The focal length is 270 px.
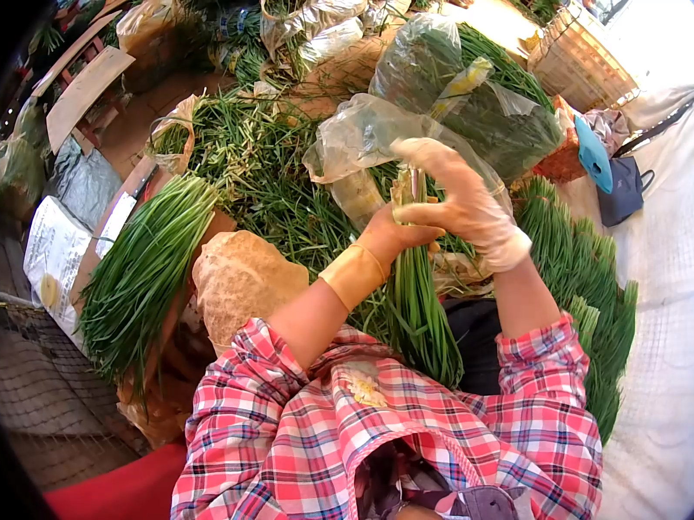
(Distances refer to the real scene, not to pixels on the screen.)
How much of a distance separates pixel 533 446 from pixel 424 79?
0.75 m

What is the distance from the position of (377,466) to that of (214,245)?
0.36m

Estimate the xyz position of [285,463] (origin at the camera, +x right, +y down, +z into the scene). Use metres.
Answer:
(-0.049, 0.147, 0.149)

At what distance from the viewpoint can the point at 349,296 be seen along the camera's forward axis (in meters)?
0.29

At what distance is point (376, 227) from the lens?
297 millimetres

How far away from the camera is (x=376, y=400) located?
0.23 m

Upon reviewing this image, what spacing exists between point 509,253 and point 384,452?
0.22m

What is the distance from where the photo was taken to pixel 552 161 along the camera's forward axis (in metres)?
0.93

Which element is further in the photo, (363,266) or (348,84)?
(348,84)

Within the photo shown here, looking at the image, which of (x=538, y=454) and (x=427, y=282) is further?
(x=427, y=282)

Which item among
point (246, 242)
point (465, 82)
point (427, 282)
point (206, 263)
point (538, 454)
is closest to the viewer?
point (538, 454)

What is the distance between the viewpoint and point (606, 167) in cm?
72.5

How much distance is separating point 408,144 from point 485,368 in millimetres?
388

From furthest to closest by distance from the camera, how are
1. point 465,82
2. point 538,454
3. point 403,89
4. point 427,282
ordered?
point 403,89
point 465,82
point 427,282
point 538,454

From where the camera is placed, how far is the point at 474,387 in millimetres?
402

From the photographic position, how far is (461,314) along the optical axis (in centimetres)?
55.0

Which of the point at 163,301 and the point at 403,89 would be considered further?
the point at 403,89

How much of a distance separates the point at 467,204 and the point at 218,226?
1.515 feet

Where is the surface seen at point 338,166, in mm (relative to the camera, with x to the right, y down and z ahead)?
(-21, -195, 534)

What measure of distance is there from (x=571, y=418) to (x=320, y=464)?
230 mm

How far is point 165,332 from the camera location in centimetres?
44.1

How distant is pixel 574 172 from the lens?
3.025 feet

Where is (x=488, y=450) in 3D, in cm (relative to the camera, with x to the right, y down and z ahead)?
(12.0, 17.1, 16.7)
